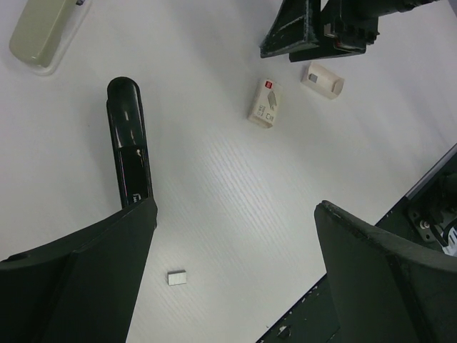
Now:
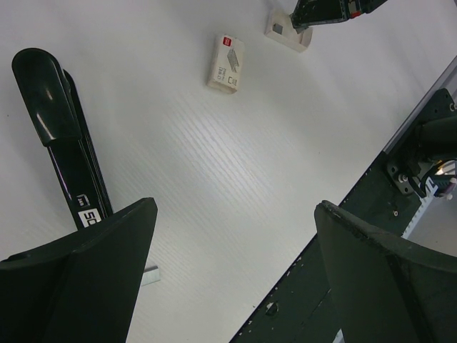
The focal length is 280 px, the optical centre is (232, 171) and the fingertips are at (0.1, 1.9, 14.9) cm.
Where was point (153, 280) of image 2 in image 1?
[179, 282]
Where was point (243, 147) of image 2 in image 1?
[272, 175]
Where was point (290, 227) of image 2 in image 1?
[308, 256]
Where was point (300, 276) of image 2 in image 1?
[314, 305]
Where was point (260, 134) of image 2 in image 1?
[288, 166]
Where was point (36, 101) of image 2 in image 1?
[116, 115]
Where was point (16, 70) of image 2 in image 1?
[109, 91]
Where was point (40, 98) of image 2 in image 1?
[119, 114]
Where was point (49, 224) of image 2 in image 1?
[102, 216]
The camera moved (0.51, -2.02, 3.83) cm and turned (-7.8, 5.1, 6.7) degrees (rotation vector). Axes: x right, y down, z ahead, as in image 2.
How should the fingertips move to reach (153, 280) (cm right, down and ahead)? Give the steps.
Match in image 1: (179, 282)
Lens distortion: small
Corrected for the turn = (179, 282) rotated by (7.8, -5.1, -6.7) degrees = (167, 248)
Parallax in y = 248 − 280 = -32 px
Pixels from centre = 248 − 171 = 77 px
Depth = (focal length × move down − pixels from centre × move ahead) / parallax = (280 × (-2.02) − 77 × 3.83) / (-32) = (-565.6 − 294.91) / (-32) = -860.51 / (-32) = 26.9 cm
Right of the camera = (x − centre x) × depth / focal length = (153 − 232) × 26.9 / 280 = -7.6 cm
Down from the camera = (y − centre y) × depth / focal length = (280 − 171) × 26.9 / 280 = 10.5 cm
From the fingertips = (right, down, depth) − fingertips = (-7.6, 10.5, 26.9) − (0.1, 1.9, 14.9) = (-7.7, 8.6, 12.0) cm
Would closing now pinch that exact spot? no
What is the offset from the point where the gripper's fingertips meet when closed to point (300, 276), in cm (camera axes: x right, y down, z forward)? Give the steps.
Match in image 1: (314, 305)
Lens distortion: small
Corrected for the turn = (314, 305) rotated by (7.8, -5.1, -6.7) degrees = (296, 250)
Parallax in y = 250 − 276 = -26 px
Pixels from centre = 250 − 171 = 79 px
Depth = (focal length × move down − pixels from centre × move ahead) / parallax = (280 × (-2.02) − 79 × 3.83) / (-26) = (-565.6 − 302.57) / (-26) = -868.17 / (-26) = 33.4 cm
Right of the camera = (x − centre x) × depth / focal length = (300 − 232) × 33.4 / 280 = 8.1 cm
Down from the camera = (y − centre y) × depth / focal length = (276 − 171) × 33.4 / 280 = 12.5 cm
From the fingertips = (right, down, depth) − fingertips = (8.1, 12.5, 33.4) − (0.1, 1.9, 14.9) = (8.0, 10.6, 18.5) cm
Would closing now pinch that exact spot? no
